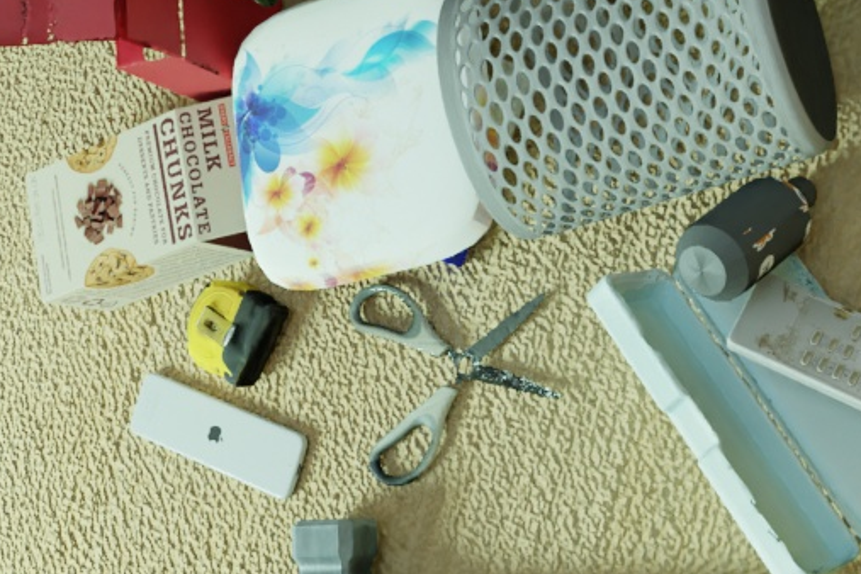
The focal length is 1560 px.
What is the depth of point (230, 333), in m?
1.040
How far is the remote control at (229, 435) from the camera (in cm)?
106.6
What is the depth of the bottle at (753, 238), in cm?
85.8
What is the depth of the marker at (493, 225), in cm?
99.4
